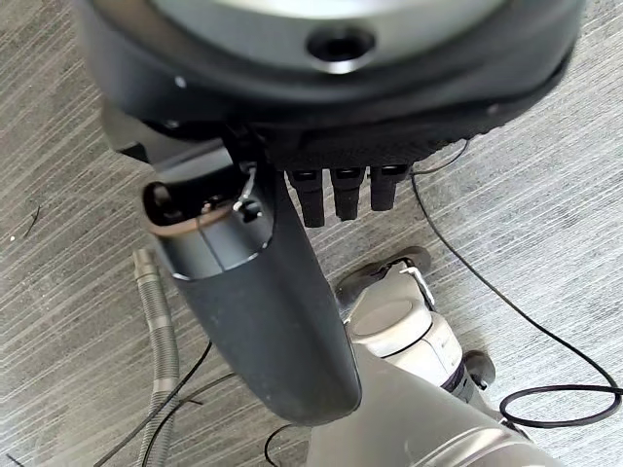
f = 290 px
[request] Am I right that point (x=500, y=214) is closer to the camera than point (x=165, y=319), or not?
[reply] yes
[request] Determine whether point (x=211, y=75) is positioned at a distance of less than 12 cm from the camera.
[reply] yes
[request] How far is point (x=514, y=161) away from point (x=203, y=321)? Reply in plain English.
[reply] ~65.0 cm
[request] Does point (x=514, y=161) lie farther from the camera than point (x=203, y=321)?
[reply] yes
